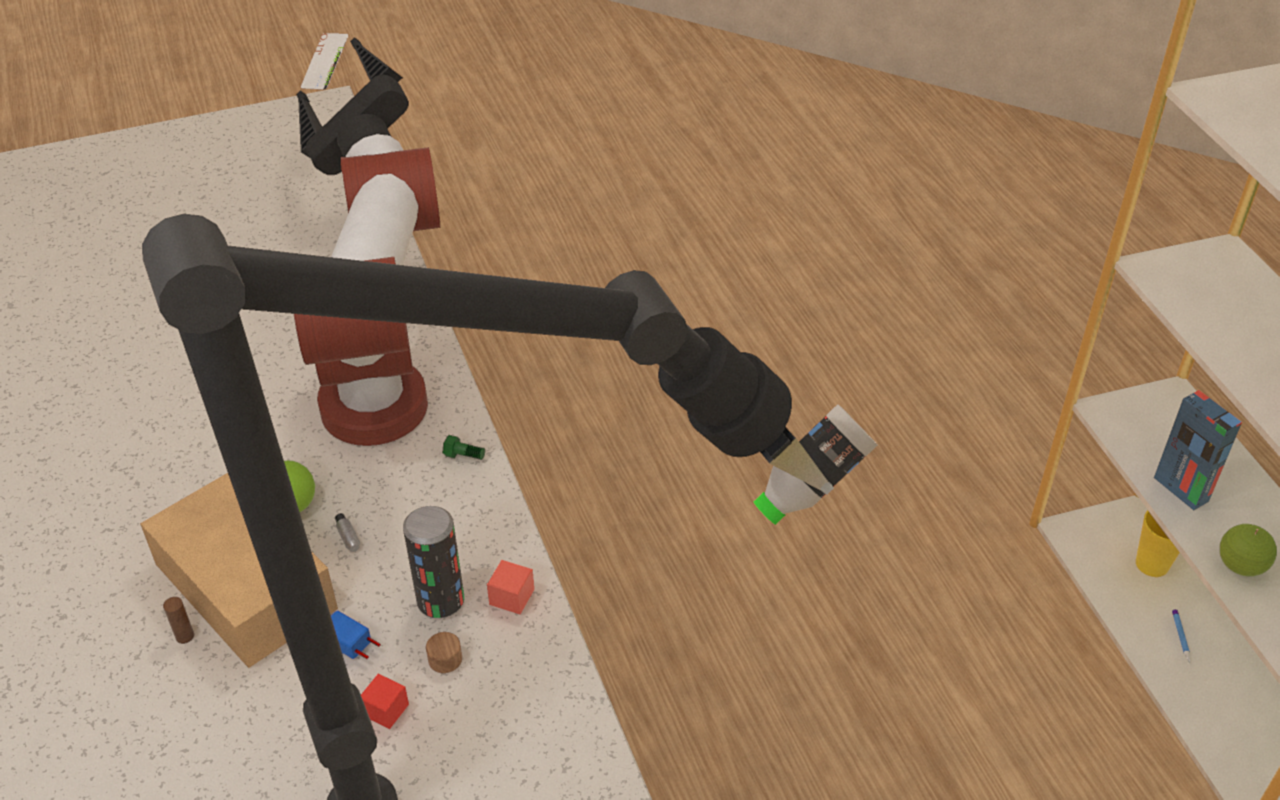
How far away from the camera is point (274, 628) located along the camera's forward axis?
1485mm

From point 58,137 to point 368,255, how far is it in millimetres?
2369

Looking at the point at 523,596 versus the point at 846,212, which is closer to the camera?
the point at 523,596

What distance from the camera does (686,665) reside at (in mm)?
2378

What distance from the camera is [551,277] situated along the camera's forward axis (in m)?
3.13

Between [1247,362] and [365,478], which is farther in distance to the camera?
[1247,362]

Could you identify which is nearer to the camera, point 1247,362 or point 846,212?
point 1247,362

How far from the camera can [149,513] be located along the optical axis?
5.407 feet

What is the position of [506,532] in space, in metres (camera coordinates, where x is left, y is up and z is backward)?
(0.155, -0.154, -1.625)

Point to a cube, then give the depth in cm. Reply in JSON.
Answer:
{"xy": [510, 587], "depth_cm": 151.9}

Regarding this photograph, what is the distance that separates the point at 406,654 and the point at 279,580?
0.46 meters

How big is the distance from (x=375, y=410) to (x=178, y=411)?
0.27 meters

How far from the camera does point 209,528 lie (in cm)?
153.5

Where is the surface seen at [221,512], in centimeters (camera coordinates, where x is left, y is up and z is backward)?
(46.5, -12.5, -155.2)

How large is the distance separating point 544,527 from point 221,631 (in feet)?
3.72

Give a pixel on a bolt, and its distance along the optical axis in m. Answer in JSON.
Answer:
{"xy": [461, 448], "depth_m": 1.697}

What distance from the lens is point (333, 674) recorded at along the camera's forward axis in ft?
3.83

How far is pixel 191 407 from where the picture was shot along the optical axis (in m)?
1.78

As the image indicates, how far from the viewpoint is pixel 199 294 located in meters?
0.86
